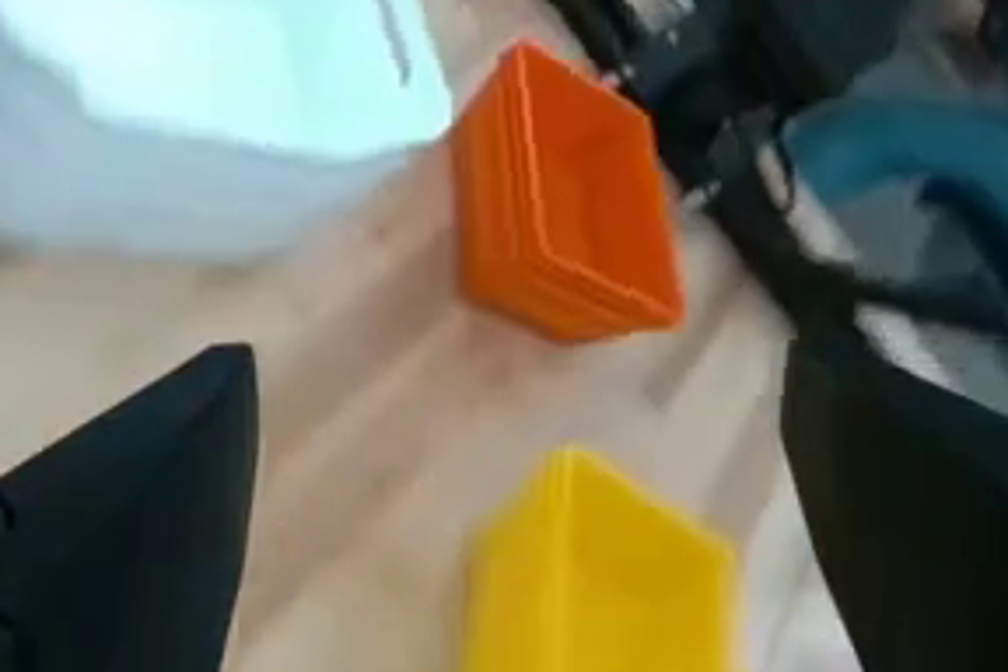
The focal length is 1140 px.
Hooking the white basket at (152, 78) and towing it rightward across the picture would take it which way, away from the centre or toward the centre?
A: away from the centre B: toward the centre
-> B
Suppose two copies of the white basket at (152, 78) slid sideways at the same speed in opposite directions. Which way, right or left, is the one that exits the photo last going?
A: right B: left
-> A
